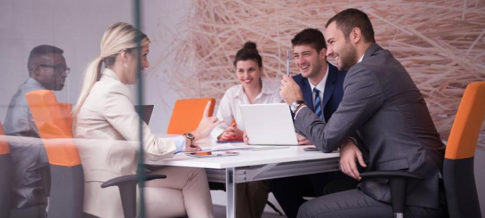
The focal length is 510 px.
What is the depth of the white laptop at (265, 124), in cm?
286.3
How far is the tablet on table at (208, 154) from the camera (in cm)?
237.7
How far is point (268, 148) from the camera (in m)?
2.731
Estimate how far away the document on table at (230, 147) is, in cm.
286.3
